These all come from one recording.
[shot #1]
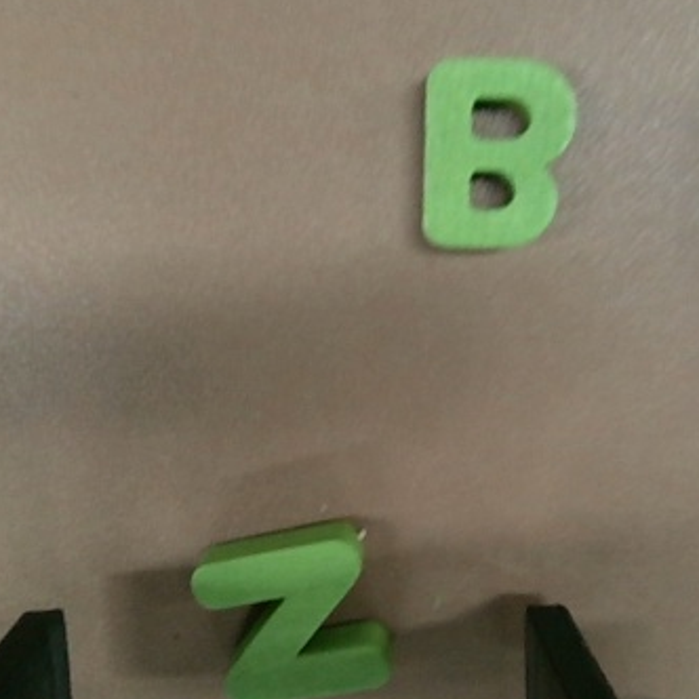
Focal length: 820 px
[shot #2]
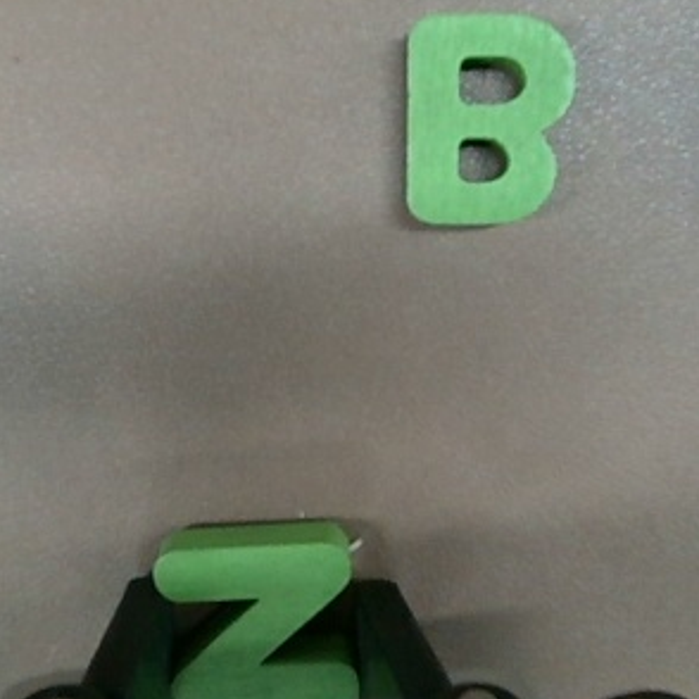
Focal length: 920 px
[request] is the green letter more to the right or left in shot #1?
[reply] right
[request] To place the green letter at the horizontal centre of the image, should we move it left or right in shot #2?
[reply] left
